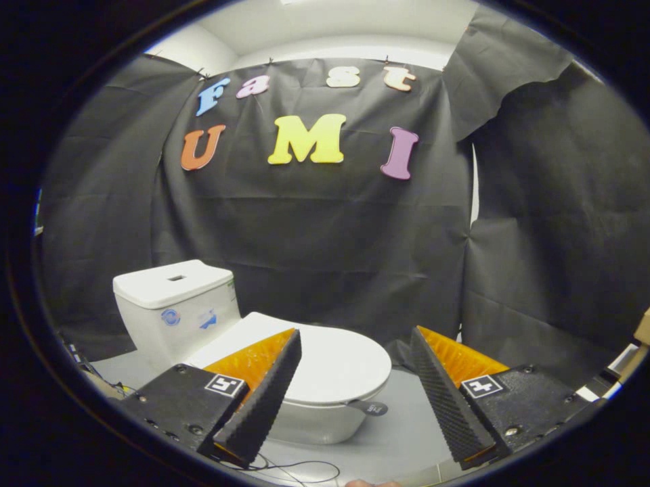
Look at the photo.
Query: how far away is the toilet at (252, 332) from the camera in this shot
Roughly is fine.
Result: about 56 cm
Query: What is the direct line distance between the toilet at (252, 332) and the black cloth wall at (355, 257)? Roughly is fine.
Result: about 69 cm
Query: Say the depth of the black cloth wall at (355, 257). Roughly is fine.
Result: about 111 cm
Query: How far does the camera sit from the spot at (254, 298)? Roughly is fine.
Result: about 120 cm
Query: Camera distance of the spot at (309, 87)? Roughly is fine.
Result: about 102 cm
